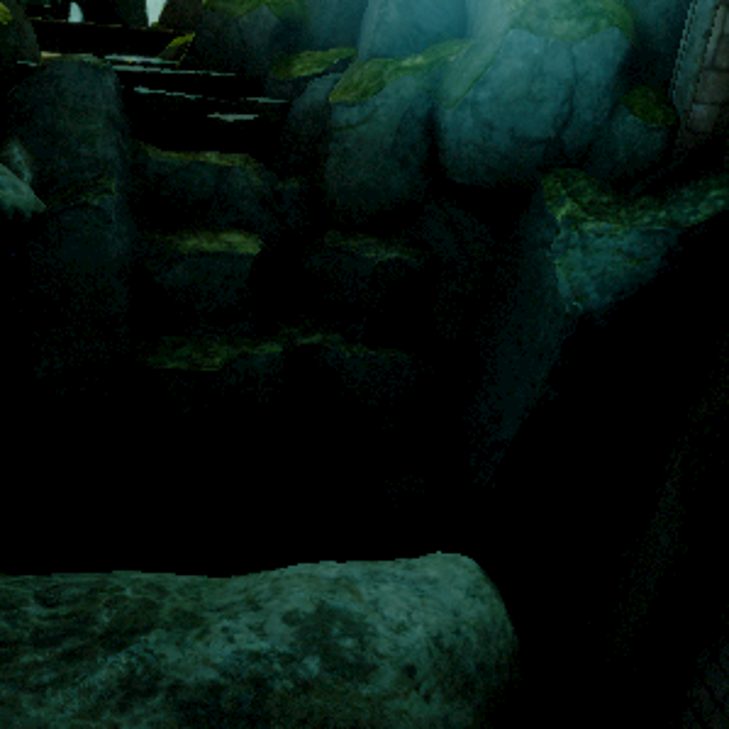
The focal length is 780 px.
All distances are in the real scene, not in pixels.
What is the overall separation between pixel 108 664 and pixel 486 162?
809 cm

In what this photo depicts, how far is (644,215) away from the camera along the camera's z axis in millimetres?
9313

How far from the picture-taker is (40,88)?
9.36 m

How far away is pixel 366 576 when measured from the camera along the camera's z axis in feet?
16.3

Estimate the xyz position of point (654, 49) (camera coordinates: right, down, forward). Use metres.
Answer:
(3.50, -3.73, 10.12)

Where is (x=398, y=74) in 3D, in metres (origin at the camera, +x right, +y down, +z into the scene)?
(0.41, -3.62, 10.52)

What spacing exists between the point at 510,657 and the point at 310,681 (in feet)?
4.43

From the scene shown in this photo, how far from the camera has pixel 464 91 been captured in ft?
32.8

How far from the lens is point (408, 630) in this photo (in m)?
4.38

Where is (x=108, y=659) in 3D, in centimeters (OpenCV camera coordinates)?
(-135, 156, 389)

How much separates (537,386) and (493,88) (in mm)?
3661

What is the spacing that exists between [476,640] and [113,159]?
7.47 meters

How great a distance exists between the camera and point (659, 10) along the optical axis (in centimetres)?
1008

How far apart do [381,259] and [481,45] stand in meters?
2.81

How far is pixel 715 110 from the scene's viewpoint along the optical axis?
9.53 m

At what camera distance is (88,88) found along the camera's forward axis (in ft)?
31.3

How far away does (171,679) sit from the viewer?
3.82 metres
